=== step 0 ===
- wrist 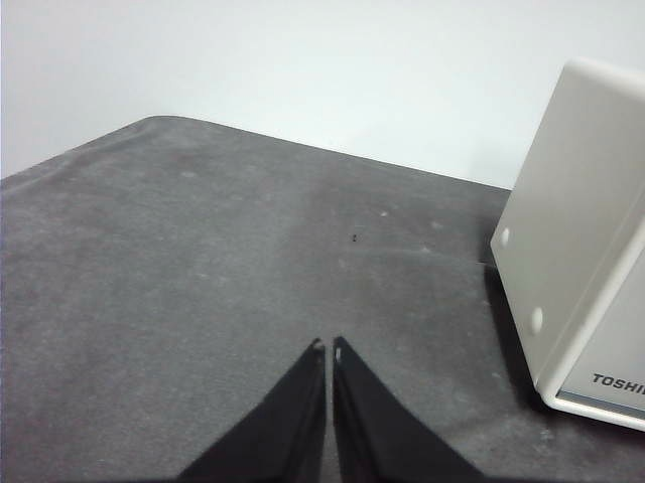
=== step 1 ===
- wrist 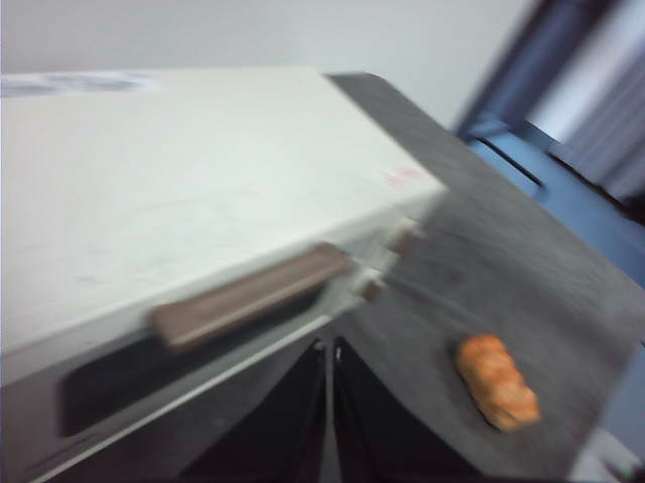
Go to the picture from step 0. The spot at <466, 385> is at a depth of 0.317 m.
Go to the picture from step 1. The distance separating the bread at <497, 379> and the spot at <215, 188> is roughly 0.373 m.
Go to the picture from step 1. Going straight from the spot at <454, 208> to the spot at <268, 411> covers 0.768 m.
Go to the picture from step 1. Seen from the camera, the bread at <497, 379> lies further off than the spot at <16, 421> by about 0.266 m.
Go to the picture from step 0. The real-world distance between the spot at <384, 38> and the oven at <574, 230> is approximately 0.452 m.
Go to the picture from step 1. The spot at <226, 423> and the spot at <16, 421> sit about 0.199 m from each other.
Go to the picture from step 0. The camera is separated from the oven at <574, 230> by 0.279 m.
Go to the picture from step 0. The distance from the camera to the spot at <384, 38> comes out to 0.631 m.
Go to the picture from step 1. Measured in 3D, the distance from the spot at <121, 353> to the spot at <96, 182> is 0.101 m.
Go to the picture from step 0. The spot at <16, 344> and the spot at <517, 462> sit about 0.307 m from each other.
